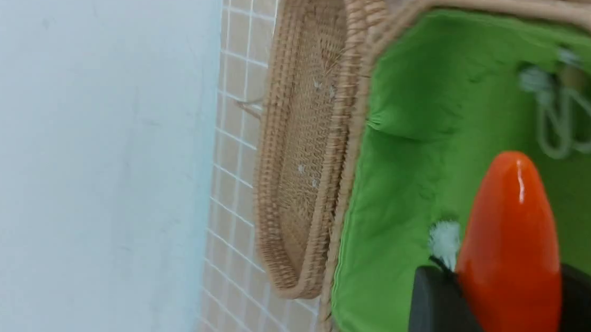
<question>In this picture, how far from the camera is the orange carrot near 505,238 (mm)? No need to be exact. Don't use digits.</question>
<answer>Ninety-one millimetres</answer>
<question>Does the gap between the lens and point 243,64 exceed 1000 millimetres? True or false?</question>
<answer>False</answer>
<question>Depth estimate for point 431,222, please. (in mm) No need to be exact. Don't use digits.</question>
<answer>Three hundred forty millimetres</answer>
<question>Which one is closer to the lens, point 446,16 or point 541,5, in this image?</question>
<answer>Point 541,5</answer>
